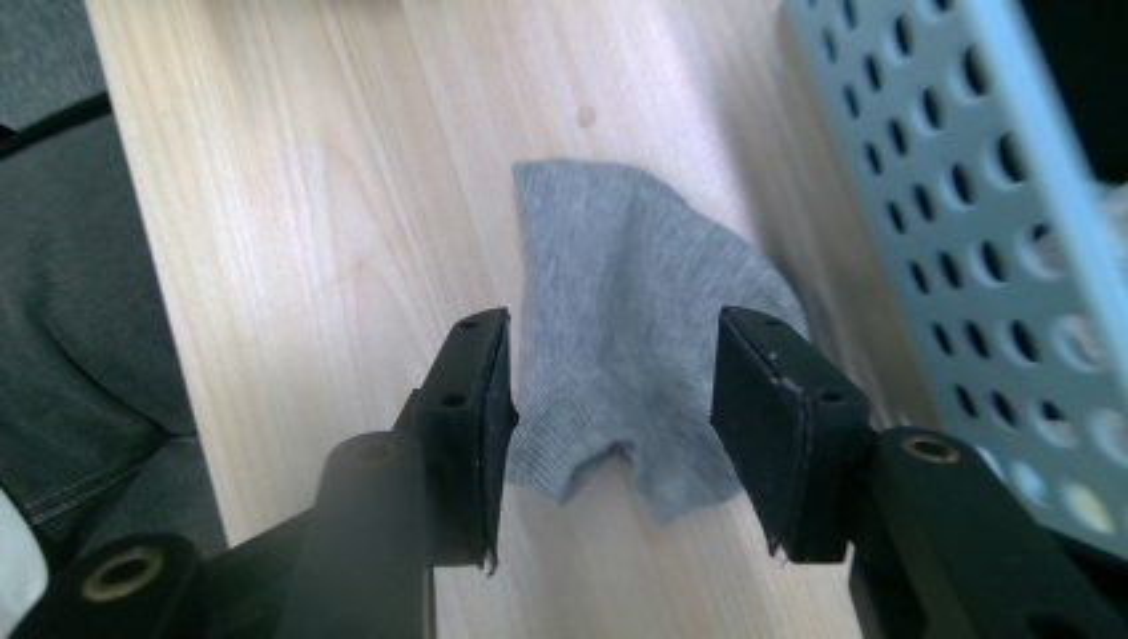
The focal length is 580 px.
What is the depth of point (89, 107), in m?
0.40
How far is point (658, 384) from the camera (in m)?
0.16
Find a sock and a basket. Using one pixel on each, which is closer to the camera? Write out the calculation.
Sock: at (626, 331), depth ≈ 16.2 cm
Basket: at (961, 174), depth ≈ 10.8 cm
Compare the depths: 10.8 < 16.2
Closer: basket
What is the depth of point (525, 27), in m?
0.18
